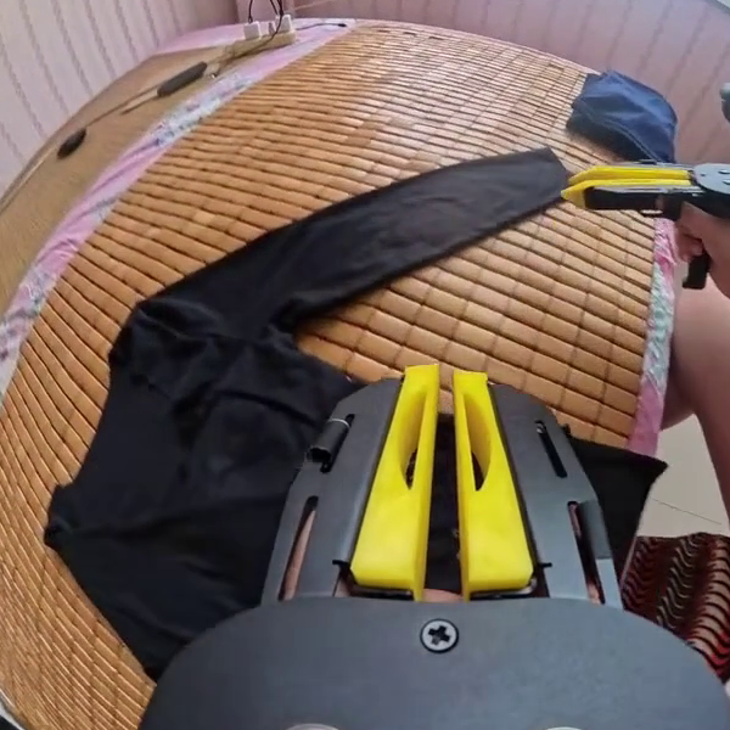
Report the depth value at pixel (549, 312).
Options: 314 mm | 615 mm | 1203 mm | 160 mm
314 mm
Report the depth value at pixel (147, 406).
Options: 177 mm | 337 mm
337 mm
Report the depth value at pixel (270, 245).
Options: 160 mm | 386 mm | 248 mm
386 mm
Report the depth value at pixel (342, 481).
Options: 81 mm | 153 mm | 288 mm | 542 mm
81 mm
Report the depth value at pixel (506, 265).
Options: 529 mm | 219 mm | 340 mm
340 mm
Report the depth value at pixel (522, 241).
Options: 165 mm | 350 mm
350 mm
